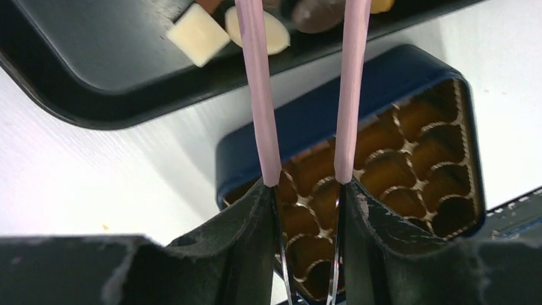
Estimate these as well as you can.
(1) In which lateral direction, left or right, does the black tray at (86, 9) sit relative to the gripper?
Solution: Left
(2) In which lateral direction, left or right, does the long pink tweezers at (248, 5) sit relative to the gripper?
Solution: Left
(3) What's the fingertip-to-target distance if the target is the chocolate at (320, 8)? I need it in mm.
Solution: 107 millimetres
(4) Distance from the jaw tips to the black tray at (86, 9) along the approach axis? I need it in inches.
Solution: 3.6 inches
